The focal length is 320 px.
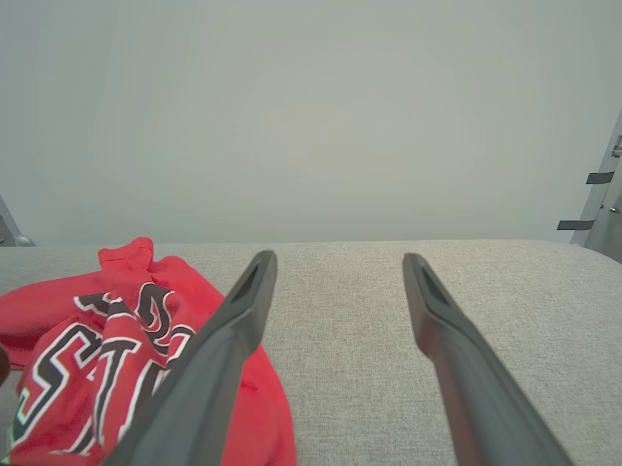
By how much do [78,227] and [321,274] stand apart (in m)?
0.632

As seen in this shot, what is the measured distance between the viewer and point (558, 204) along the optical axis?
0.545 meters

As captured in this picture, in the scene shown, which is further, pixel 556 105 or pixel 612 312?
pixel 556 105

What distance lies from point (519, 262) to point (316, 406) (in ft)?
0.918

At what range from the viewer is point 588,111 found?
46.6 centimetres

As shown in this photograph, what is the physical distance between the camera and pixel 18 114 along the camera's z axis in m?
0.588

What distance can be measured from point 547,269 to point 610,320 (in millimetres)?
83

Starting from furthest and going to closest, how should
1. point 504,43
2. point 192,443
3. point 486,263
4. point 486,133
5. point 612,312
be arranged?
point 486,133, point 504,43, point 486,263, point 612,312, point 192,443

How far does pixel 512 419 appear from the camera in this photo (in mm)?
54

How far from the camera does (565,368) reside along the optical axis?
0.216m

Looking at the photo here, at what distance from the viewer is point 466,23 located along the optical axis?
17.11 inches

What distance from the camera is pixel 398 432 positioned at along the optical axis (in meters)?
0.184

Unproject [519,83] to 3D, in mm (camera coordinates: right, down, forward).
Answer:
(318, -229, 462)

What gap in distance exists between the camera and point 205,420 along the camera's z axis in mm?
62

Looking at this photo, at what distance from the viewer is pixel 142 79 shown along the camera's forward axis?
20.86 inches

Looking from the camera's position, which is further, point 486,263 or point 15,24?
point 15,24

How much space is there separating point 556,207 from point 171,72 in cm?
70.1

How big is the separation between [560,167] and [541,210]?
0.263 feet

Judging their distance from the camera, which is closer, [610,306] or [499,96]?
[610,306]

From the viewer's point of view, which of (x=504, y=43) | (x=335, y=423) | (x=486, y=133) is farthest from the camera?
(x=486, y=133)

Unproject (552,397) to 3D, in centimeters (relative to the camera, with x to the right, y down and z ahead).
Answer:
(15.8, 10.8, 19.7)

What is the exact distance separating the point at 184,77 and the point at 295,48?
186mm

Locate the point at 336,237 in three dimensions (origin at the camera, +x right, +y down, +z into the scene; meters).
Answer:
(0.051, 0.010, 0.629)
